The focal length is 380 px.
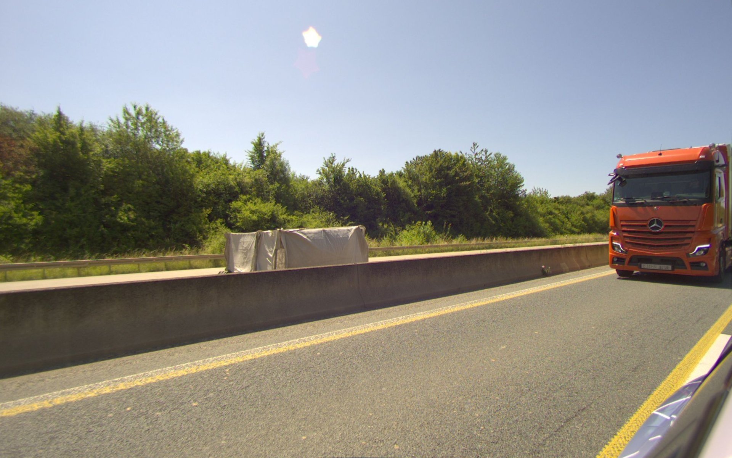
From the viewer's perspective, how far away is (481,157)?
198ft

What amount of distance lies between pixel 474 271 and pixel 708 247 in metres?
6.28

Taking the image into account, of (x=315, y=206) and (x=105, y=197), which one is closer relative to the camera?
(x=105, y=197)

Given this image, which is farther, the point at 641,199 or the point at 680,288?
the point at 641,199

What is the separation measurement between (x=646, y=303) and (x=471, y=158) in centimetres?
5530

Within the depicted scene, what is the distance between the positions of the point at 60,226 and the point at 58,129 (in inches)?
272

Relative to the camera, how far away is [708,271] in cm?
992

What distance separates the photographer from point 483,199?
55.9m

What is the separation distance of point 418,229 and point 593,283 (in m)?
29.3

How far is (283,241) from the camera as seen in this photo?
8.68m

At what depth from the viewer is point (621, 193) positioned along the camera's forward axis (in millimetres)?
12279

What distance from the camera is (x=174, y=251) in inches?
1003

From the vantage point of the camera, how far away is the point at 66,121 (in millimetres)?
25215

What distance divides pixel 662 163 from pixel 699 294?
403 centimetres

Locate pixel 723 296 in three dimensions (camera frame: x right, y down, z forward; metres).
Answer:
(7.81, 1.49, 8.16)

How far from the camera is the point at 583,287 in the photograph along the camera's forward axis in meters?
9.54

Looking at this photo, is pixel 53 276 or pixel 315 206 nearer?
pixel 53 276

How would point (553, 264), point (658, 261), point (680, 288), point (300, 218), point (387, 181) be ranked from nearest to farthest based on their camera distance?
point (680, 288)
point (658, 261)
point (553, 264)
point (300, 218)
point (387, 181)

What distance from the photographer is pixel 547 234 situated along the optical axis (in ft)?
194

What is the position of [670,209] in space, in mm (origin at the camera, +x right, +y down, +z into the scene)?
(8539, -397, 10437)

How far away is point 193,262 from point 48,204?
923 cm

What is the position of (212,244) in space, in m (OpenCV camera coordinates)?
(-9.50, 1.25, 24.13)

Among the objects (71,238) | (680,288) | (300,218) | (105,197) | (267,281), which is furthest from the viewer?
(300,218)
